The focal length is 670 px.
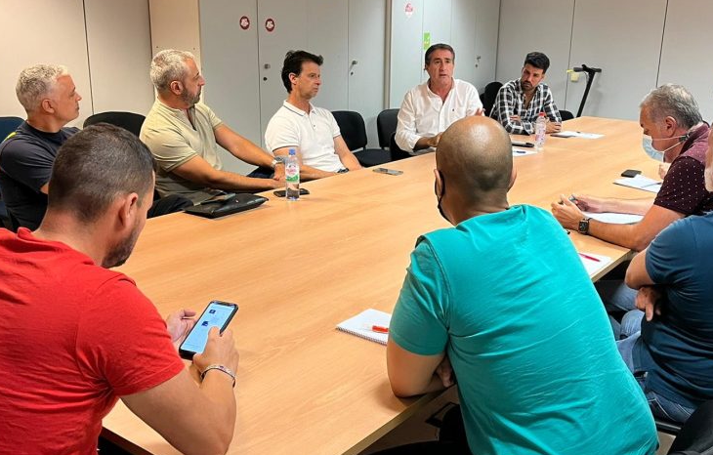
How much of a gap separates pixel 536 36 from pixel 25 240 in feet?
24.3

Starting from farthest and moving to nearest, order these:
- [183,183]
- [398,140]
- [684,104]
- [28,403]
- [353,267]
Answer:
[398,140] → [183,183] → [684,104] → [353,267] → [28,403]

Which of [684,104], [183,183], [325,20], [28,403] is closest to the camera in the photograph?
[28,403]

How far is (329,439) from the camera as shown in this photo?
4.33 feet

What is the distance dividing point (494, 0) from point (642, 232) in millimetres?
6055

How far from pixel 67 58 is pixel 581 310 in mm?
4383

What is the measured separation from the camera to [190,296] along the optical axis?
1.96 meters

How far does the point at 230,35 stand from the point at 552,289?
438 cm

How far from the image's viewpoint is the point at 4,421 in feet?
3.62

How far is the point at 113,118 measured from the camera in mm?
4587

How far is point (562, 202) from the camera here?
8.95 feet

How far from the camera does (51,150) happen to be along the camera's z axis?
9.48 ft

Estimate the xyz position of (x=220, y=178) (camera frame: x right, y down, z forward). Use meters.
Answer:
(-0.70, -0.26, 3.46)

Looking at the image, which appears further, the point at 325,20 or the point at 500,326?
the point at 325,20

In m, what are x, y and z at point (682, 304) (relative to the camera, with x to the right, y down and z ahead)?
(0.88, 0.21, 1.77)

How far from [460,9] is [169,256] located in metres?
5.91

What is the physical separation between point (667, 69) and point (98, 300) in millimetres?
7025

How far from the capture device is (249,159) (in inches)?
155

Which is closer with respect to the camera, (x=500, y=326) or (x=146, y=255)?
(x=500, y=326)

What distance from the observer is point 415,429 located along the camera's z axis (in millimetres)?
2584

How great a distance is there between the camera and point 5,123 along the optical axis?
437 cm

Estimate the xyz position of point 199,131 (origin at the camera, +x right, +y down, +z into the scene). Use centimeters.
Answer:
(-87, -54, 374)

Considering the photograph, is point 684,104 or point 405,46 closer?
point 684,104
